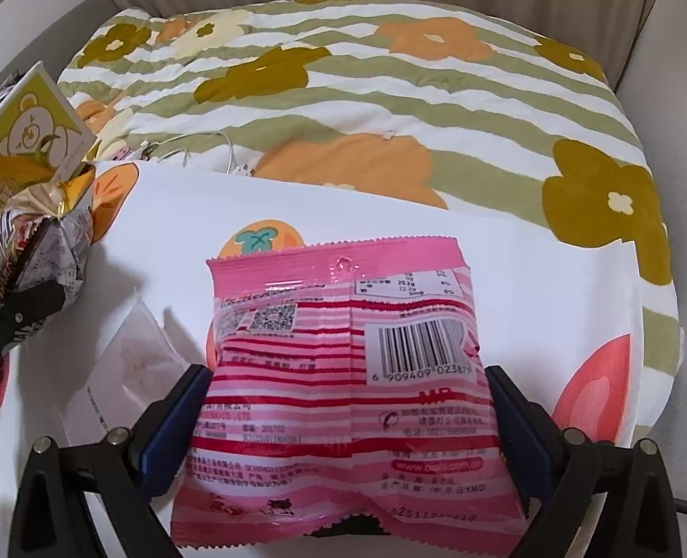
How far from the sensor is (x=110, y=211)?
182 millimetres

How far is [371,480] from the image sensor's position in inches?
2.67

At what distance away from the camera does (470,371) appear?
8.6 centimetres

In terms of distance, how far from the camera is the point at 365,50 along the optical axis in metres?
0.534

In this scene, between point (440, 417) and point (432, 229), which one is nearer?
point (440, 417)

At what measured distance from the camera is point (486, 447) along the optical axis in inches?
2.83

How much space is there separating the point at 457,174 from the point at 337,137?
0.183 metres

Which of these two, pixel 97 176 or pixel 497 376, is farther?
pixel 97 176

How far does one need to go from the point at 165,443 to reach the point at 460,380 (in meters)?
0.084

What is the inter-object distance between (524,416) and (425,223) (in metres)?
0.103

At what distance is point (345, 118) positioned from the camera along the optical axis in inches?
17.33

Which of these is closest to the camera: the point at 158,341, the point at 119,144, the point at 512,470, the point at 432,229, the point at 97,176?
the point at 512,470

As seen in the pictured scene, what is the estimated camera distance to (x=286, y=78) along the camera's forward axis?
20.16 inches

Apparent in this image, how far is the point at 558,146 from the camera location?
380 millimetres

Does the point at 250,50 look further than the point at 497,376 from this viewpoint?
Yes

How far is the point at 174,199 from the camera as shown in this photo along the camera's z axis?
6.95 inches

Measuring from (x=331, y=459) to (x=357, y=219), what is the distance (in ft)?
0.373

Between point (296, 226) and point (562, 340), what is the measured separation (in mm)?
143

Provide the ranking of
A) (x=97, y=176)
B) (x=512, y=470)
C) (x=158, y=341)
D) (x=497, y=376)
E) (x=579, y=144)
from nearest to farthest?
(x=512, y=470) < (x=497, y=376) < (x=158, y=341) < (x=97, y=176) < (x=579, y=144)

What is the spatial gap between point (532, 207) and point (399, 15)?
64.9 cm

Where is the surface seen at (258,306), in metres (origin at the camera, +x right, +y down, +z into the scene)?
(-0.030, 0.010, 0.107)

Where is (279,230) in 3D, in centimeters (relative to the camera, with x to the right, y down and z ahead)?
(-3.3, -2.5, 15.7)

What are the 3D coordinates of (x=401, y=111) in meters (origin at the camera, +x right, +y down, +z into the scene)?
(0.094, -0.269, 0.445)
